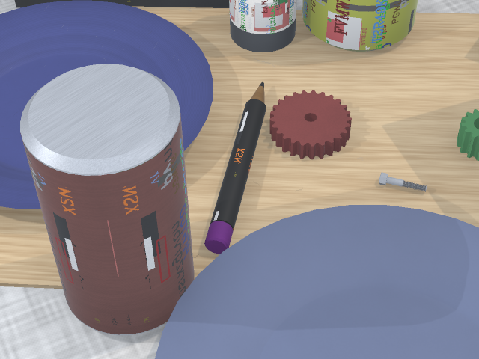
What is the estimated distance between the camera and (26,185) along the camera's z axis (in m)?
0.484

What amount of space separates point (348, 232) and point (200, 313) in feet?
0.298

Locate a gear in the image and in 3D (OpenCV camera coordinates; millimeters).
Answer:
(310, 124), at (41, -32, 515)

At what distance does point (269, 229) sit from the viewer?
0.457 metres

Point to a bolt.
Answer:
(399, 182)

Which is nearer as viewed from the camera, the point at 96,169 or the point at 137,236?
the point at 96,169

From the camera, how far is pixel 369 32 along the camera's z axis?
1.833 ft

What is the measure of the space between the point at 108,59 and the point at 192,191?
12.6 centimetres

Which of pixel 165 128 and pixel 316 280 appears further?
pixel 316 280

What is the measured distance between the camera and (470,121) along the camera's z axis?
50.7cm

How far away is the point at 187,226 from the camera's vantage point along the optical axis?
409mm

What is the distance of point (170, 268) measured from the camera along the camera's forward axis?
1.331 ft

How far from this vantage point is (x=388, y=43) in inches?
22.45

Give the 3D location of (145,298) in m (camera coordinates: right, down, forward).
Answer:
(-0.043, 0.055, 0.408)

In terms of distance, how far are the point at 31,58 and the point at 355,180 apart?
22.6 centimetres

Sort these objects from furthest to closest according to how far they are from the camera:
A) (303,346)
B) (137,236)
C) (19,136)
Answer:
(19,136) → (303,346) → (137,236)

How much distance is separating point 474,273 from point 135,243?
17.4 cm

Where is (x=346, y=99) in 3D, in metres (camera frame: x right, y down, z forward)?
(0.067, -0.050, 0.546)

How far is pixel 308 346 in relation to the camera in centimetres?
42.1
